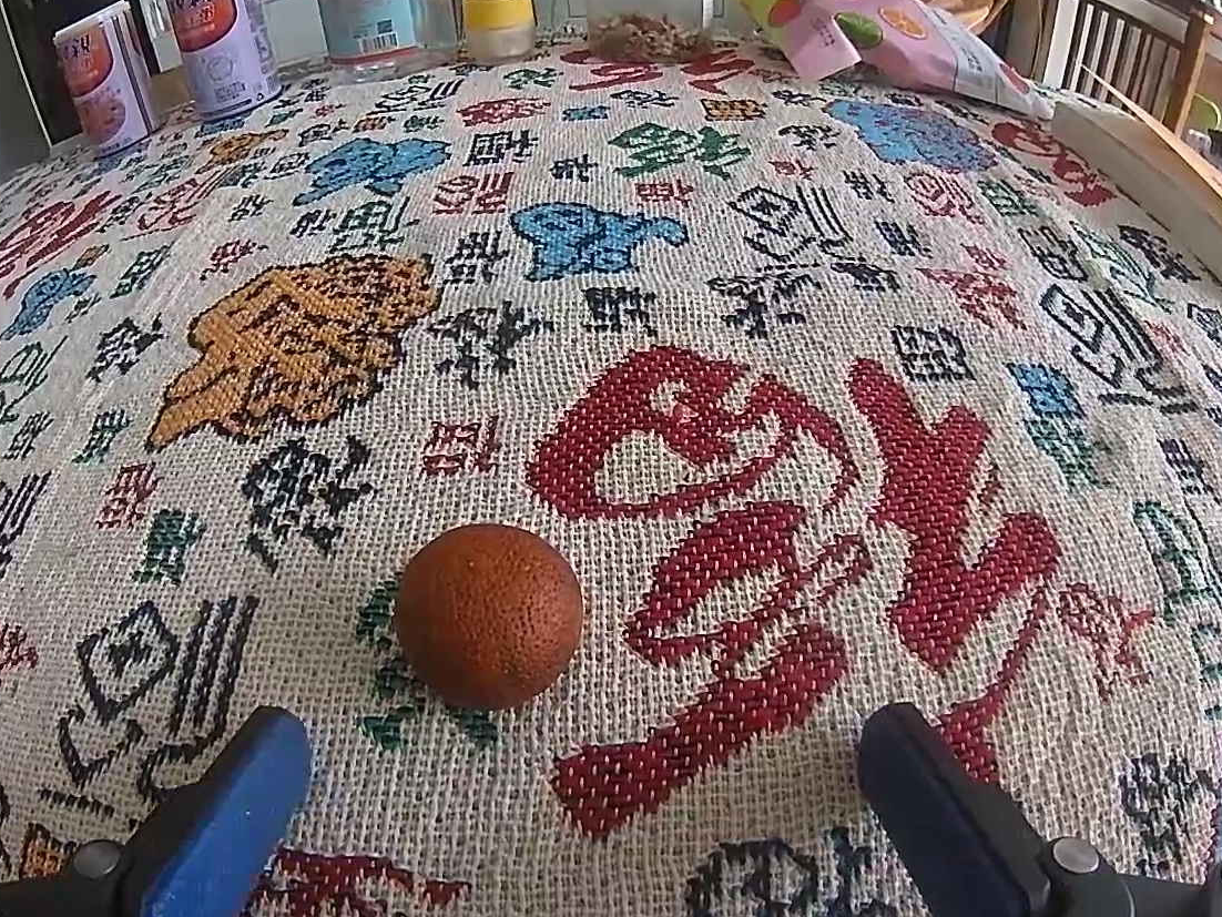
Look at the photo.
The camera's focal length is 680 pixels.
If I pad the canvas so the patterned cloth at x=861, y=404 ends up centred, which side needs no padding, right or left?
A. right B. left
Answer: B
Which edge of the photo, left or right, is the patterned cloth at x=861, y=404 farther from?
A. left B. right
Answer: A
